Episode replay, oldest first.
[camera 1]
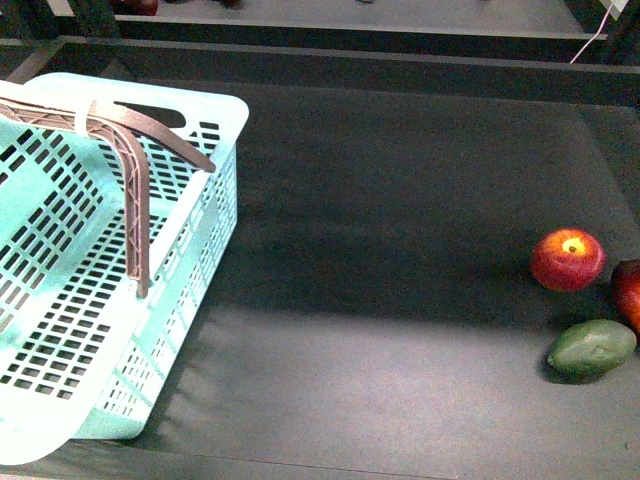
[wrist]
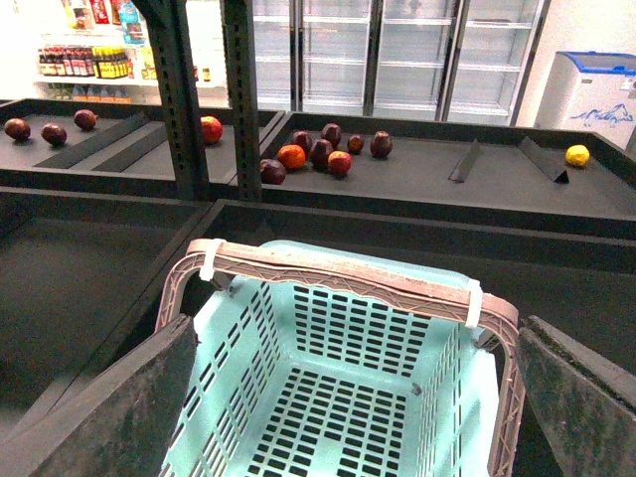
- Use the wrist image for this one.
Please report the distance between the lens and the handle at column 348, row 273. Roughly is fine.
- about 12 in
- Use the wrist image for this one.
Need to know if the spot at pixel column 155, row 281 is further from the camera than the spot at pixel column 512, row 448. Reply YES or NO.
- YES
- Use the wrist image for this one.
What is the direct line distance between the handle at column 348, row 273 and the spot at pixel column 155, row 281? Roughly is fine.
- about 18 in
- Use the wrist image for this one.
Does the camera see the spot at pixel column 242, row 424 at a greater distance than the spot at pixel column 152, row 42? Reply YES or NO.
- NO
